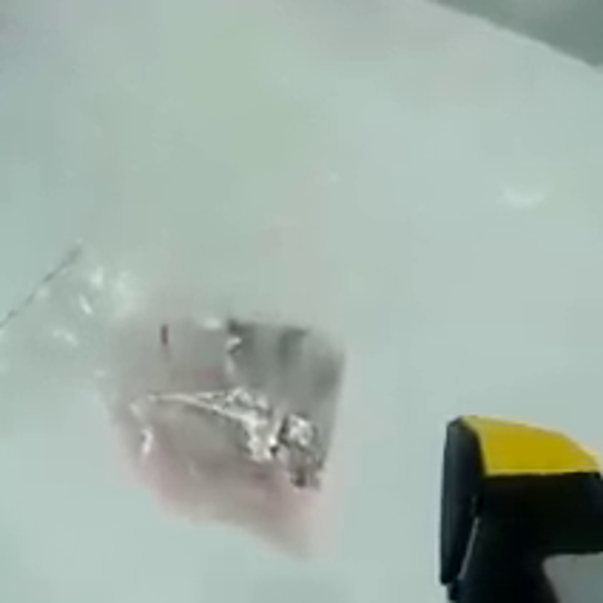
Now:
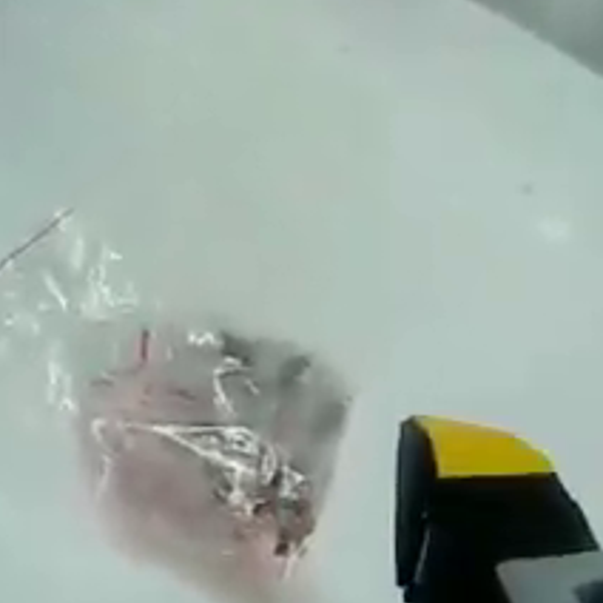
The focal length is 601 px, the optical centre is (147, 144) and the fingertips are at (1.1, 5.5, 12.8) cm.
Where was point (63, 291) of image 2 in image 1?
[91, 305]
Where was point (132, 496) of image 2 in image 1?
[171, 454]
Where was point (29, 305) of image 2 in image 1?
[66, 321]
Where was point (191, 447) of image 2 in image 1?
[213, 408]
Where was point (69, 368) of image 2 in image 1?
[107, 365]
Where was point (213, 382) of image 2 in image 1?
[225, 357]
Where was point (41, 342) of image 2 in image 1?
[80, 348]
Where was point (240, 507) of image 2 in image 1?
[259, 452]
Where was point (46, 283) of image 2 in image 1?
[79, 301]
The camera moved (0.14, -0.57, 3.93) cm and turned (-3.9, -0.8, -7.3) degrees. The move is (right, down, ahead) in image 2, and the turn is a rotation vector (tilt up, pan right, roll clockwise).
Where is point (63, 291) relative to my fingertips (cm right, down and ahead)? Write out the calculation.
Same point in image 1: (91, 305)
Lens distortion: small
Corrected for the turn = (91, 305) rotated by (3.9, 0.8, 7.3) degrees = (83, 254)
Parallax in y = 254 - 291 = -37 px
Pixels from centre = 254 - 144 = 110 px
Depth = (focal length * move down - pixels from centre * move ahead) / parallax = (601 * (-0.57) - 110 * 3.93) / (-37) = (-342.57 - 432.3) / (-37) = -774.87 / (-37) = 20.9 cm
Right of the camera ~ -3.0 cm
Down from the camera ~ 5.3 cm
From the fingertips = (right, down, depth) - fingertips = (-3.0, 5.3, 20.9) - (1.1, 5.5, 12.8) = (-4.1, -0.2, 8.1) cm
Between the fingers? no
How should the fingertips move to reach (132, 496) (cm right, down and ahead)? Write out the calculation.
Same point in image 1: (171, 454)
Lens distortion: too large to triangulate
Depth ~ 13.8 cm
Right of the camera ~ -0.4 cm
Down from the camera ~ 9.2 cm
From the fingertips = (right, down, depth) - fingertips = (-0.4, 9.2, 13.8) - (1.1, 5.5, 12.8) = (-1.5, 3.7, 1.0) cm
Between the fingers? no
